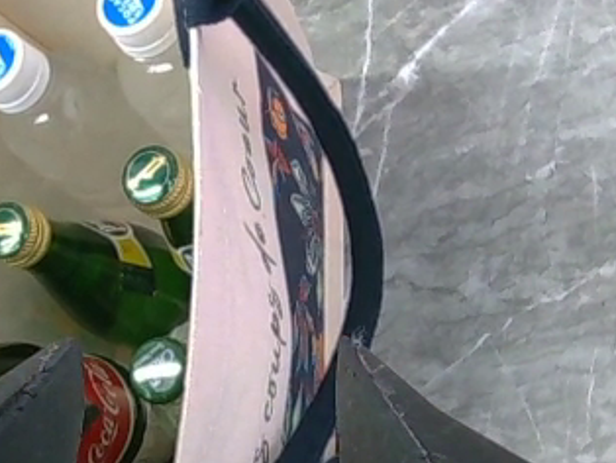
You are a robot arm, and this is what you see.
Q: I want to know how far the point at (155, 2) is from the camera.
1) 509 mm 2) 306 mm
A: 2
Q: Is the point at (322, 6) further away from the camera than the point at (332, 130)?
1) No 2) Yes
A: 2
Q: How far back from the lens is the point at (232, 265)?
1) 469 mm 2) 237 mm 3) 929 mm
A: 2
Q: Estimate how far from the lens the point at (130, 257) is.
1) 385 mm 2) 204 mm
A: 1
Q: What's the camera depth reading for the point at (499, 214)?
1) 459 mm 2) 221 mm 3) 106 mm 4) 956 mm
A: 1
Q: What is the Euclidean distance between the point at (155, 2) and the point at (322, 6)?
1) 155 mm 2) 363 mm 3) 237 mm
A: 3
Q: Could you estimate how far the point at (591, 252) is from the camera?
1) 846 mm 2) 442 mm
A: 2
